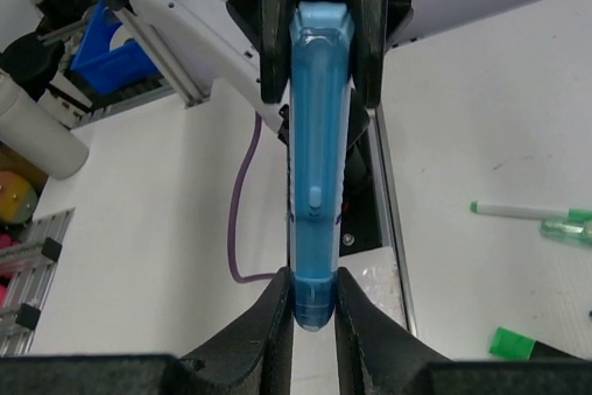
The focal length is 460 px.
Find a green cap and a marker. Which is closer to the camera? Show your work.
Green cap: pixel (511, 341), depth ≈ 39.0 cm
Marker: pixel (318, 157), depth ≈ 10.3 cm
Depths: 10.3 < 39.0
Answer: marker
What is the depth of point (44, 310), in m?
0.64
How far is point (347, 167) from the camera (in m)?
0.52
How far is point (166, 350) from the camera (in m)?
0.53
